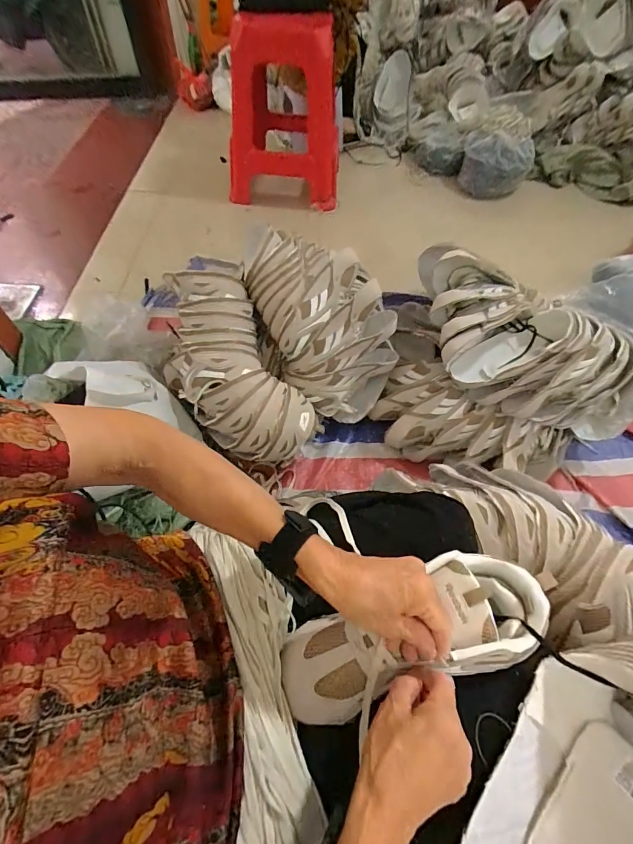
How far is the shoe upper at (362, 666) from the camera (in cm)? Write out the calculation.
Edges: (282, 678), (543, 590)
True size ≈ 26.5 cm
Size in the image = √((543 - 282)² + (678 - 590)²) = 275 px
Focal length ≈ 390 px
Distance = focal length × true size / size in the image = 390 × 26.5 / 275 = 37.6 cm
